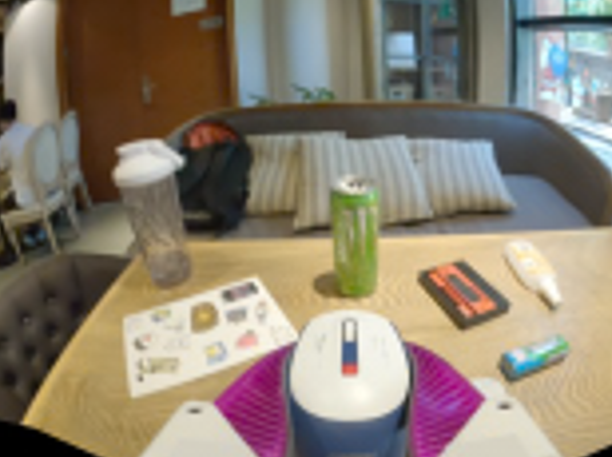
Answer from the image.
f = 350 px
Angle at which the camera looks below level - 28°
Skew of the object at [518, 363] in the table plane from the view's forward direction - 87°
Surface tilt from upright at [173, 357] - 89°
